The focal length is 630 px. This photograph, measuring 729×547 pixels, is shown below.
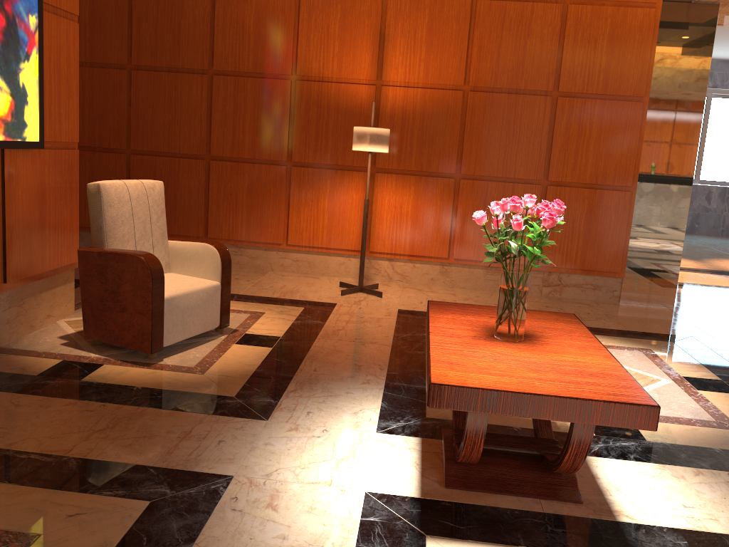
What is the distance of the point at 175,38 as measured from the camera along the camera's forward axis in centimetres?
595

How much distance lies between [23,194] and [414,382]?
8.15 ft

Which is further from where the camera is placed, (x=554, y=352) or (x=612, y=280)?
(x=612, y=280)

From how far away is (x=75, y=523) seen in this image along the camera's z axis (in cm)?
205

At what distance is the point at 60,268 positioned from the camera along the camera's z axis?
4113 millimetres

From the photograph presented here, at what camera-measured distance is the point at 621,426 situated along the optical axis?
1.99 meters

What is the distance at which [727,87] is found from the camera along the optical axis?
12.5m

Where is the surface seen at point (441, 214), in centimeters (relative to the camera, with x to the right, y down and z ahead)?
(73, -32, 595)

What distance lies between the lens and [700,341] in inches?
188

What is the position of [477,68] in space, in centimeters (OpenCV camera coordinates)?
(102, -163, 572)

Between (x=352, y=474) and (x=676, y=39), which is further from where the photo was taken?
(x=676, y=39)

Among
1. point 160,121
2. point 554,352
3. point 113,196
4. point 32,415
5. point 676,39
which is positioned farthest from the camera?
point 160,121

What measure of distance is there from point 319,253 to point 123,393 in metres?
3.24

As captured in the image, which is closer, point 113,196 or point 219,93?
point 113,196

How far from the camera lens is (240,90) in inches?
235

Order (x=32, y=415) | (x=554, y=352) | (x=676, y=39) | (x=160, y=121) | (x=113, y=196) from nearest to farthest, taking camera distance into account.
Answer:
(x=554, y=352) < (x=32, y=415) < (x=113, y=196) < (x=676, y=39) < (x=160, y=121)

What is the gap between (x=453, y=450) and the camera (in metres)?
2.64

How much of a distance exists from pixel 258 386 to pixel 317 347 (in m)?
0.74

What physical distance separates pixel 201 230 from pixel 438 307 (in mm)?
3750

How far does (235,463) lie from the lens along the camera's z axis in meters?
2.50

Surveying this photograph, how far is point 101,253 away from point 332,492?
2057 mm

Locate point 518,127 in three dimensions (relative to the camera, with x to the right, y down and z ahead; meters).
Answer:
(1.41, -1.10, 5.76)

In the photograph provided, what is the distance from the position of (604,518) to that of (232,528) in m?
1.32
